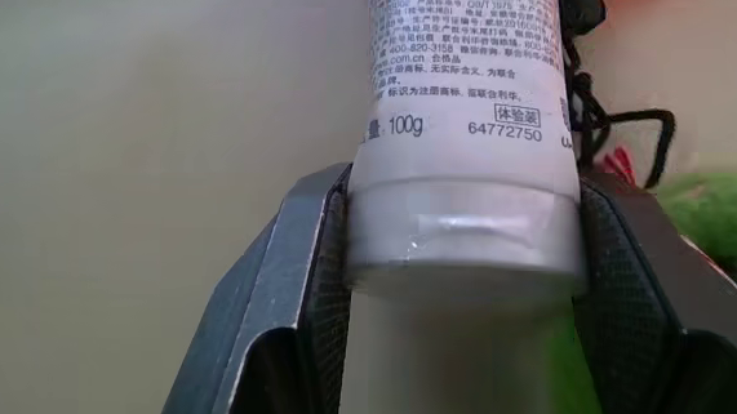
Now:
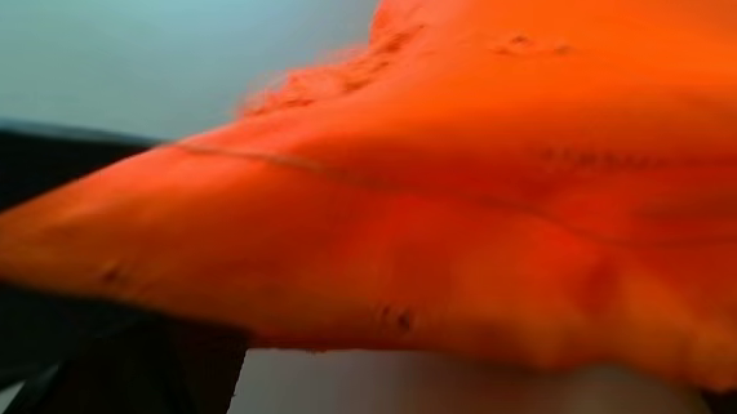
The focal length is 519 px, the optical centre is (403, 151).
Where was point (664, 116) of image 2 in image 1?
out of view
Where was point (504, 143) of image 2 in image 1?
out of view
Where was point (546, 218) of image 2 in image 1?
out of view
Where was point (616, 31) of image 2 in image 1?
out of view
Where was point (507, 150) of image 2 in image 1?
out of view
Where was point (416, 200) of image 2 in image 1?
out of view
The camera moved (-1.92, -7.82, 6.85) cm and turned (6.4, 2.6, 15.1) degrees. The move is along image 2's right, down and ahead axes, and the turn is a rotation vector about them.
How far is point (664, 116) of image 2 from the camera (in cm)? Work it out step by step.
Same point in image 1: out of view, so can't triangulate
Depth ≈ 6.0 cm
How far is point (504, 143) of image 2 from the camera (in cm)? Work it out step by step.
Same point in image 1: out of view, so can't triangulate
Depth ≈ 5.8 cm
